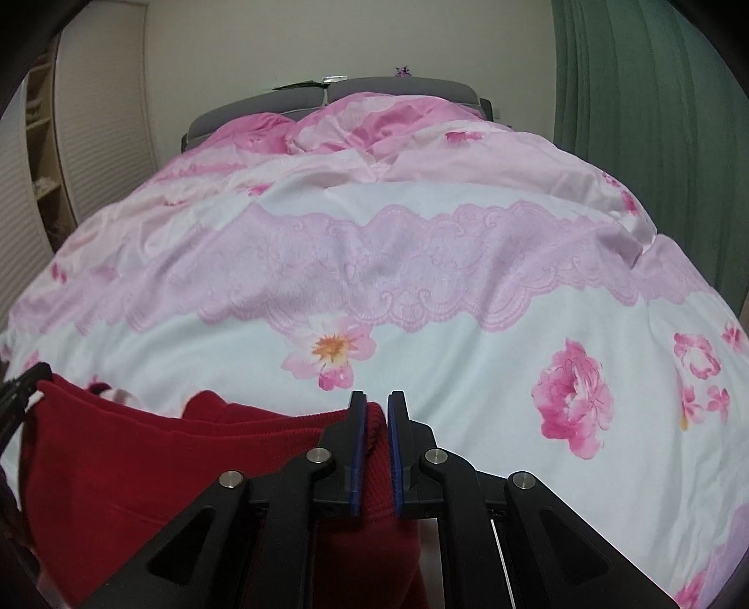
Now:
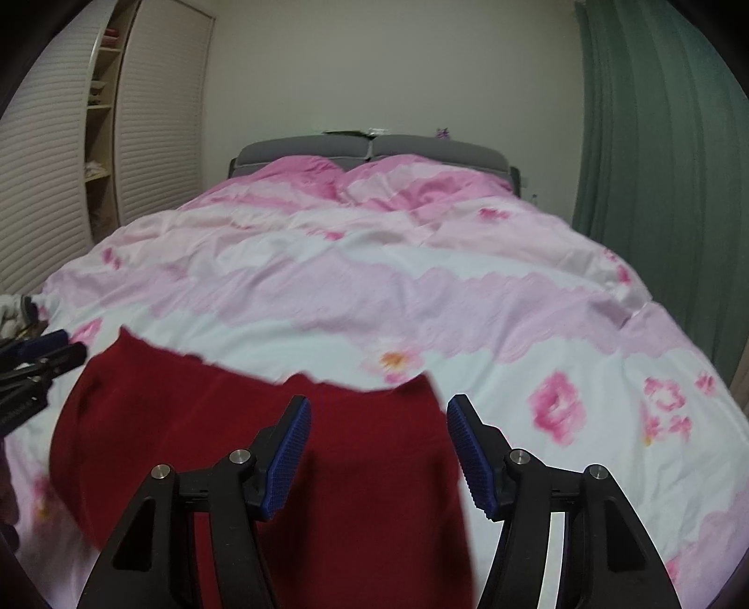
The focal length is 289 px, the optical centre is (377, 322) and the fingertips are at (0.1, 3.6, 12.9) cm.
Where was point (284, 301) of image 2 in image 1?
[195, 287]
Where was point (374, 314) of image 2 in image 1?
[303, 282]
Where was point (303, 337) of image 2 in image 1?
[214, 333]
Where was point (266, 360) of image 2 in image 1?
[172, 374]
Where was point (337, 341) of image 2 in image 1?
[255, 331]
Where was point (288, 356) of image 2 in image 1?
[196, 365]
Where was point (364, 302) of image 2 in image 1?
[289, 268]
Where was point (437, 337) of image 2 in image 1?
[395, 305]
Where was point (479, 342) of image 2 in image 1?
[455, 303]
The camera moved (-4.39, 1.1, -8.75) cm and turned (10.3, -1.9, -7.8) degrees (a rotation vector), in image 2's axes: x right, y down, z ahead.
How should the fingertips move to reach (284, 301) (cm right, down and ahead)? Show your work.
In image 1: (195, 287)
Lens distortion: too large to triangulate
Depth by eye ≈ 30.4 cm
Right of the camera ≈ -10.2 cm
Down from the camera ≈ -2.3 cm
Offset = (right, down, depth) - fingertips = (-10.2, -2.3, 30.4) - (0.1, 3.6, 12.9) = (-10.3, -5.9, 17.5) cm
Between the fingers? no
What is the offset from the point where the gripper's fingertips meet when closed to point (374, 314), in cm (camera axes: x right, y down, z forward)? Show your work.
In image 1: (303, 282)
Lens distortion: small
With the camera's turn undone = (303, 282) rotated by (-10.3, 1.9, 7.8) degrees = (316, 325)
Parallax in x = 316 - 374 = -58 px
Pixels from centre = 316 - 377 = -61 px
Depth = (focal length × move right - pixels from centre × move ahead) / parallax = (289 × (-4.39) - (-61) × (-8.75)) / (-58) = (-1268.71 - 533.75) / (-58) = -1802.46 / (-58) = 31.1 cm
Right of the camera = (x - centre x) × depth / focal length = (374 - 377) × 31.1 / 289 = -0.3 cm
Down from the camera = (y - centre y) × depth / focal length = (314 - 322) × 31.1 / 289 = -0.9 cm
Offset = (right, down, depth) - fingertips = (-0.3, -0.9, 31.1) - (0.1, 3.6, 12.9) = (-0.4, -4.5, 18.2) cm
Between the fingers? no
